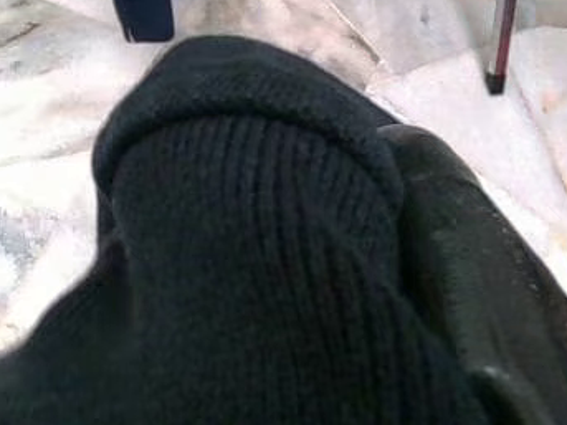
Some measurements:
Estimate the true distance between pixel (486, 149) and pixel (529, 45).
approx. 22 centimetres
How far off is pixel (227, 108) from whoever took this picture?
approx. 6 centimetres
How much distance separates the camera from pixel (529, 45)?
approx. 107 centimetres
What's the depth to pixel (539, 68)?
approx. 106 centimetres
